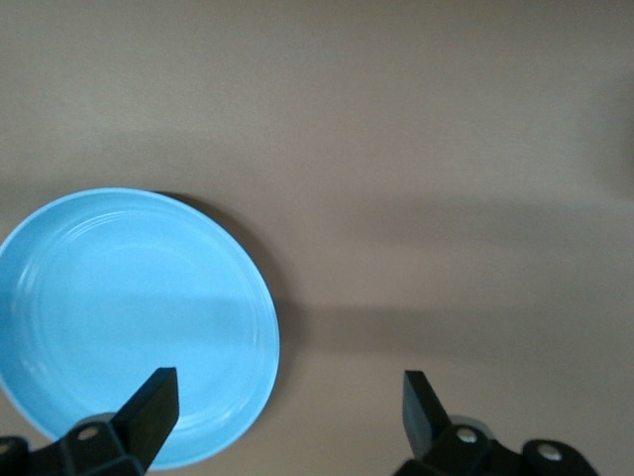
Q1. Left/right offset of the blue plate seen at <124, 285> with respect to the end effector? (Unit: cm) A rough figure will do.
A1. 12 cm left, more or less.

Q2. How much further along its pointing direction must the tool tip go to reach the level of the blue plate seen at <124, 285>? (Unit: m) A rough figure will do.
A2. Something like 0.11 m.

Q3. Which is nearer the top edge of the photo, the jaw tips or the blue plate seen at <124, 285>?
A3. The blue plate seen at <124, 285> is closer to the top edge than the jaw tips.

